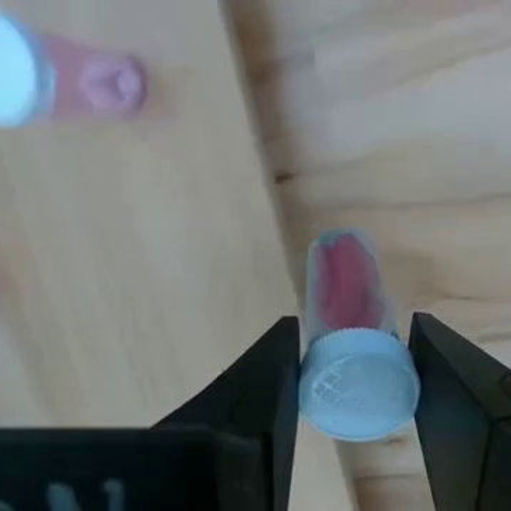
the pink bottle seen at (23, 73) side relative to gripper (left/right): left
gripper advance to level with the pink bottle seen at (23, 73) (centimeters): 3
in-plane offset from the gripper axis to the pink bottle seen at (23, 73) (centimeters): left: 8 and up: 6
